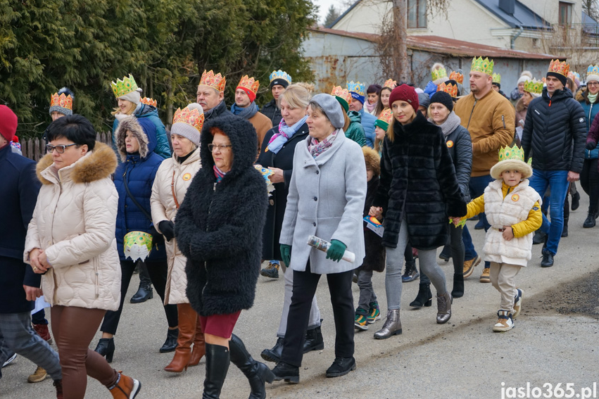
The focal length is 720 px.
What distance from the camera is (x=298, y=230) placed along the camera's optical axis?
527 centimetres

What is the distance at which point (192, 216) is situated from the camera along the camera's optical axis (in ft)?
14.8

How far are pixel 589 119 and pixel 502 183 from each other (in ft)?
20.2

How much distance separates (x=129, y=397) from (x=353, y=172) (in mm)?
2164

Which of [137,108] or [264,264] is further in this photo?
[264,264]

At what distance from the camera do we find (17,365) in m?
5.81

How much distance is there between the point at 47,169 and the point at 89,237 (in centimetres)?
53

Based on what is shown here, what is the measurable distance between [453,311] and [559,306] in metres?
1.06

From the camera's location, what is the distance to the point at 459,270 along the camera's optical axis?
7.58 m

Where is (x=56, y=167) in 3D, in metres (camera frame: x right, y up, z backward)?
(-1.52, 0.20, -4.49)

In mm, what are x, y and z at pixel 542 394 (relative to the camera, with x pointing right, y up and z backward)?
(1647, -1322, -4864)

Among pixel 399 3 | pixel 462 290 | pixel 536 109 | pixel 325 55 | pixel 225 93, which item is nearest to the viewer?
pixel 462 290

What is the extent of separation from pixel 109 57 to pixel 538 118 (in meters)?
6.35

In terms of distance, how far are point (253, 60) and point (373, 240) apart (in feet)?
34.9

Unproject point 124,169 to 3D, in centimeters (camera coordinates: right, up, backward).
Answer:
(-146, 25, -599)

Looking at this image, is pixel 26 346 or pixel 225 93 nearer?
pixel 26 346

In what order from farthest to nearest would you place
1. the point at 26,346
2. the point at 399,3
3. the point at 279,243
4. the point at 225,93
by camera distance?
the point at 399,3
the point at 225,93
the point at 279,243
the point at 26,346

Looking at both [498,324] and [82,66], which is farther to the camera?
[82,66]

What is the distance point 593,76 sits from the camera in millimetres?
12068

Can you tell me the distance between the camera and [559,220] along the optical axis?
9059 millimetres

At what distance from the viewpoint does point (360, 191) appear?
513 centimetres

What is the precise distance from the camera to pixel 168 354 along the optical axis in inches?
237

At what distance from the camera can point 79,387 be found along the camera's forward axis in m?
4.29
